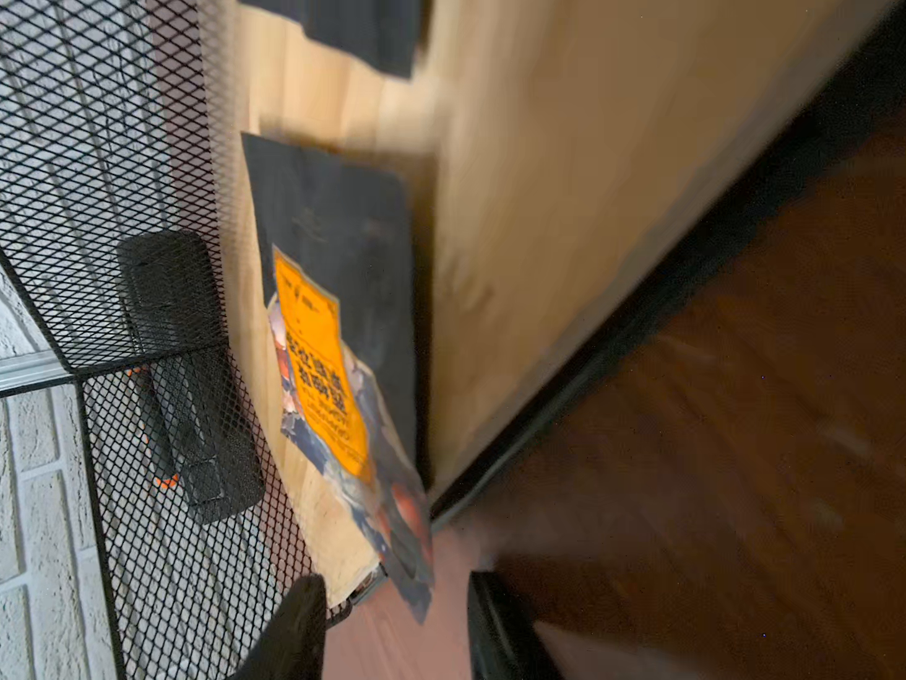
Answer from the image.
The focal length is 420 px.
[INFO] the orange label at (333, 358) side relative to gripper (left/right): Left.
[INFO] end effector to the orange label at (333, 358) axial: 2.7 cm.
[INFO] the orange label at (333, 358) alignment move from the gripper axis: Left by 1.8 cm; up by 4.5 cm.
